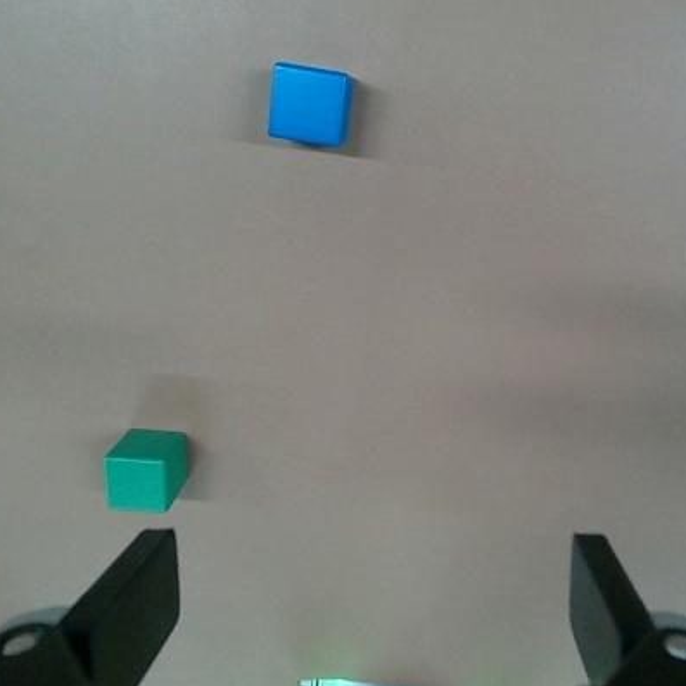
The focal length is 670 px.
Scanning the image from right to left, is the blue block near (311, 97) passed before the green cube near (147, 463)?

yes

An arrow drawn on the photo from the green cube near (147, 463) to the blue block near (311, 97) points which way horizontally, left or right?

right

